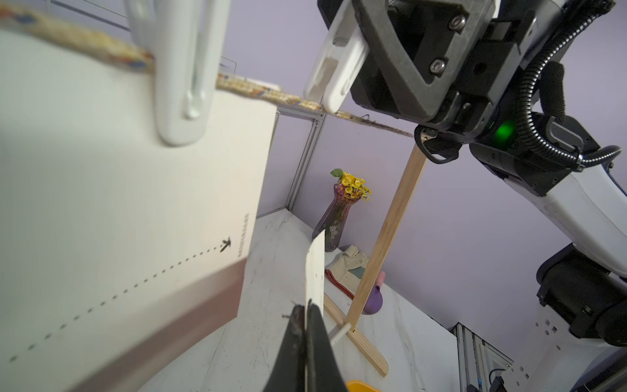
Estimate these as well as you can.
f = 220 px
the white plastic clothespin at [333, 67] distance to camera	11.4 cm
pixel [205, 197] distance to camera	8.6 cm
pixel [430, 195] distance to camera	69.5 cm
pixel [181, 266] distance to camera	9.3 cm
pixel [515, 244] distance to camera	60.9 cm
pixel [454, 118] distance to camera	14.0 cm
